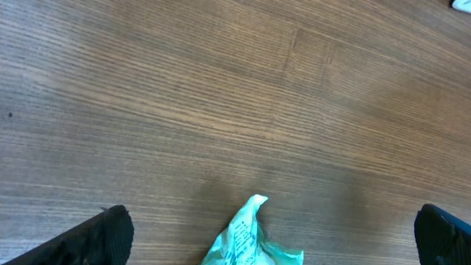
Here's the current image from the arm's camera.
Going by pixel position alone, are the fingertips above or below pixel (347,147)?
Below.
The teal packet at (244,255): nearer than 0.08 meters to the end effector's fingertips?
No.
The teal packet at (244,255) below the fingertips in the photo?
Yes.
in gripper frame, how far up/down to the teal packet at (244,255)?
Down: 0.091 meters.
